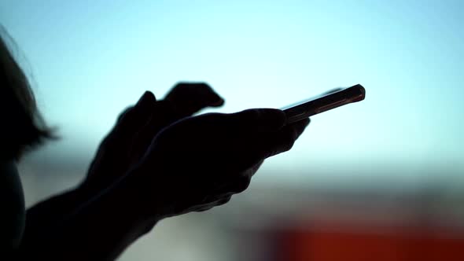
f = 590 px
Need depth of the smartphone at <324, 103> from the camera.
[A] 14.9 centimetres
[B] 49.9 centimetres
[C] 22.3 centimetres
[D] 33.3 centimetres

B

